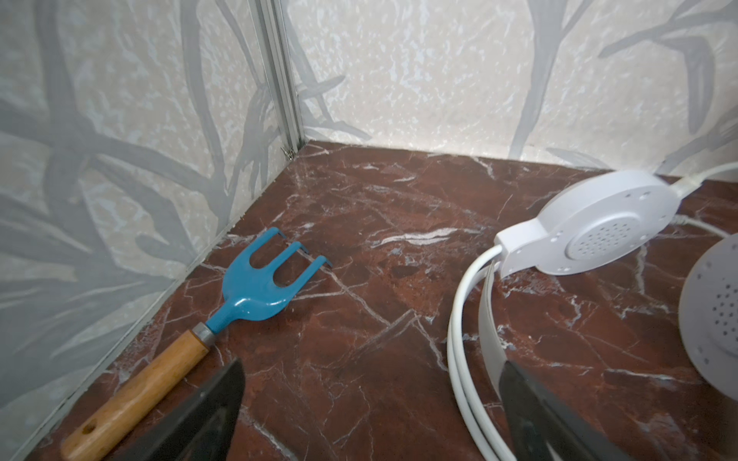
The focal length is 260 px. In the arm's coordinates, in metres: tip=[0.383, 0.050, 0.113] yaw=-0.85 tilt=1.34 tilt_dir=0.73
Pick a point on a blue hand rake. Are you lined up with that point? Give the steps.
Blue hand rake: pixel (263, 279)
Going straight down, the gripper lands at: (371, 452)
Error right in the picture ≈ -0.091 m
Error up in the picture ≈ 0.108 m
Picture right, in the arm's axes = (cos(yaw), sin(yaw)) = (cos(-0.85), sin(-0.85)) = (0.660, -0.751)
Picture up, in the arm's axes = (-sin(yaw), cos(yaw)) = (0.751, 0.660)
Move = error right × picture right + error up × picture up = -0.091 × (0.660, -0.751) + 0.108 × (0.751, 0.660) = (0.021, 0.140) m
Target = tip + move = (0.383, 0.050) + (0.021, 0.140) = (0.404, 0.190) m
Distance to move = √(0.021² + 0.140²) = 0.142 m
Lined up (within 0.02 m)? 0.142 ≥ 0.02, so no
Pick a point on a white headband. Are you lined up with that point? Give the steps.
White headband: pixel (457, 321)
Going straight down, the gripper lands at: (371, 452)
Error right in the picture ≈ 0.058 m
Error up in the picture ≈ 0.054 m
Picture right, in the arm's axes = (cos(yaw), sin(yaw)) = (cos(-0.85), sin(-0.85)) = (0.660, -0.751)
Picture up, in the arm's axes = (-sin(yaw), cos(yaw)) = (0.751, 0.660)
Move = error right × picture right + error up × picture up = 0.058 × (0.660, -0.751) + 0.054 × (0.751, 0.660) = (0.079, -0.008) m
Target = tip + move = (0.383, 0.050) + (0.079, -0.008) = (0.462, 0.042) m
Distance to move = √(0.079² + (-0.008)²) = 0.079 m
Lined up (within 0.02 m)? 0.079 ≥ 0.02, so no
